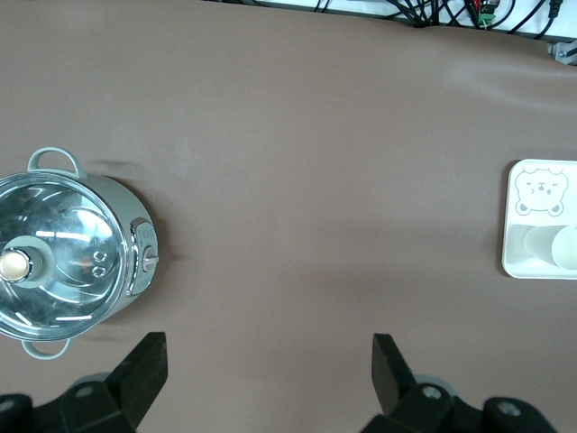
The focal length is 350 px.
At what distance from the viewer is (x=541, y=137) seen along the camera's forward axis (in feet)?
2.109

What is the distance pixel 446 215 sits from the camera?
25.40 inches

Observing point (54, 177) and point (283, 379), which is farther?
point (283, 379)

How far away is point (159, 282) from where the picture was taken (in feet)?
2.070

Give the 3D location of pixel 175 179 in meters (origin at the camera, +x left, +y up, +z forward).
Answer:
(0.206, 0.072, 0.619)

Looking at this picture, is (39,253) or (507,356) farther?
(507,356)

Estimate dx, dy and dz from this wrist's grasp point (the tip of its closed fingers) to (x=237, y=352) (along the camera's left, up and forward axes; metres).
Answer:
(0.089, -0.182, 0.481)

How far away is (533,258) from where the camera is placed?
652mm

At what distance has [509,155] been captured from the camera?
0.643 metres

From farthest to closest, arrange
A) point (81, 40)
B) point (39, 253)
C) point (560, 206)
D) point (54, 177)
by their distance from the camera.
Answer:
point (560, 206) > point (81, 40) > point (54, 177) > point (39, 253)

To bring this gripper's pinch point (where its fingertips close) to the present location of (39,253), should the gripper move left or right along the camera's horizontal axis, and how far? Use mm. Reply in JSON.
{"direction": "left", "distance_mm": 320}

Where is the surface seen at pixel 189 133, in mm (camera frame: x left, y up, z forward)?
(179, 154, 615)

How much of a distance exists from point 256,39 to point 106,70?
265mm

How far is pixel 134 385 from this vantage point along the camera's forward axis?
0.398 ft

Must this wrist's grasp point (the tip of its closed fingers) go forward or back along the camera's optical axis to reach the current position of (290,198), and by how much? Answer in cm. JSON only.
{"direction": "forward", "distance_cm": 46.6}

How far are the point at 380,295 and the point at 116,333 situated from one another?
1.604ft

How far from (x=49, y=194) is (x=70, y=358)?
30.8 cm

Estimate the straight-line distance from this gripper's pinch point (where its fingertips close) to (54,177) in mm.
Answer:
470

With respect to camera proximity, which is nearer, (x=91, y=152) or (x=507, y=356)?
(x=91, y=152)

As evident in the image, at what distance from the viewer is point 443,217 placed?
0.645 metres

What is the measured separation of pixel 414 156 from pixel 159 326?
0.559 m

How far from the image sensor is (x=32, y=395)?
63.5 centimetres

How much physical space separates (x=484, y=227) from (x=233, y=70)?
0.540 metres

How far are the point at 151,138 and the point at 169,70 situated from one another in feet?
0.400

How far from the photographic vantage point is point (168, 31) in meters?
0.601

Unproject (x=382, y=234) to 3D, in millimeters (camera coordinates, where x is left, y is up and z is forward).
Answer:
(-168, -25, 642)

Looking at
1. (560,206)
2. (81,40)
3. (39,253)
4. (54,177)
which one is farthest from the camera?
(560,206)
